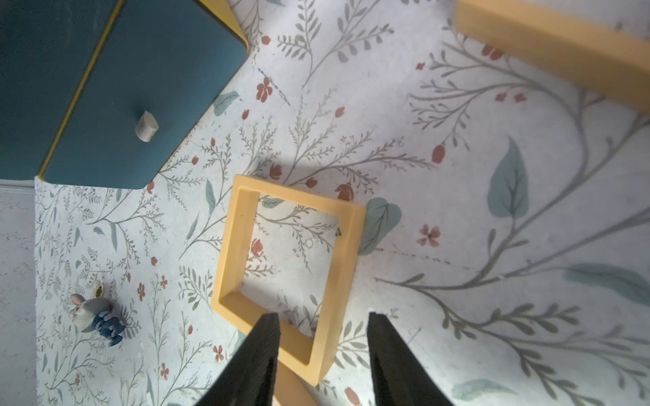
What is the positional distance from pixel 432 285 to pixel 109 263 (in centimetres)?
37.4

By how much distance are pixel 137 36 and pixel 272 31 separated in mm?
86

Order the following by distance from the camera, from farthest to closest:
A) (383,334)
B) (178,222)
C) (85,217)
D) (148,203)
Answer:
1. (85,217)
2. (148,203)
3. (178,222)
4. (383,334)

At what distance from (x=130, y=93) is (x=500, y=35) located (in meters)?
0.22

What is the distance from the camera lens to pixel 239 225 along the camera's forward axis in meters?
0.16

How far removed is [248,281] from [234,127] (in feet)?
0.38

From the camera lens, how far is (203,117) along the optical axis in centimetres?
20.8

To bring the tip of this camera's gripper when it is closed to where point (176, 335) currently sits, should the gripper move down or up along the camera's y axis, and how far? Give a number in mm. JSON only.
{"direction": "down", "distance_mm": 68}

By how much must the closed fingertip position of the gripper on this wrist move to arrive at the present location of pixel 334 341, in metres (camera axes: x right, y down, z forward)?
(0.006, 0.025, 0.033)

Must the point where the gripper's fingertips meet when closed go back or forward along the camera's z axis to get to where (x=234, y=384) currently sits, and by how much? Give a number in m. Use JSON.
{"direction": "back", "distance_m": 0.036}

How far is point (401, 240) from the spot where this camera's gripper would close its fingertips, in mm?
57

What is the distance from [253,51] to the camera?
0.18m

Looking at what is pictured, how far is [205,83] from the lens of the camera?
0.18 metres

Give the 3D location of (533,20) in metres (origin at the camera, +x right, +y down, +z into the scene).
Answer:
(0.079, -0.062, 0.085)

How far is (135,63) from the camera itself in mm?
147

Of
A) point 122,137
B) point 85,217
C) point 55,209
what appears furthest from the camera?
point 55,209

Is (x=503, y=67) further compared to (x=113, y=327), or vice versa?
(x=113, y=327)

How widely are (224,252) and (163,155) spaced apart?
0.13 meters

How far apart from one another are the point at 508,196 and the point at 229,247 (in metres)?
0.16

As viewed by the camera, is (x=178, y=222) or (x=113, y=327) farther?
(x=113, y=327)

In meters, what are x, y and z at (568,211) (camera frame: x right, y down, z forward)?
(0.098, 0.005, 0.090)

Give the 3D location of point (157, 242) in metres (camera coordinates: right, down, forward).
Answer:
(-0.171, 0.042, 0.236)

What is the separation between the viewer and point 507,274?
0.10m

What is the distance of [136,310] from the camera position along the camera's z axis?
0.25 meters

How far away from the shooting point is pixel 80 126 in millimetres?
163

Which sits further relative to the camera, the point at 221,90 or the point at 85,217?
the point at 85,217

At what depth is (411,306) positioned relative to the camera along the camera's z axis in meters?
0.12
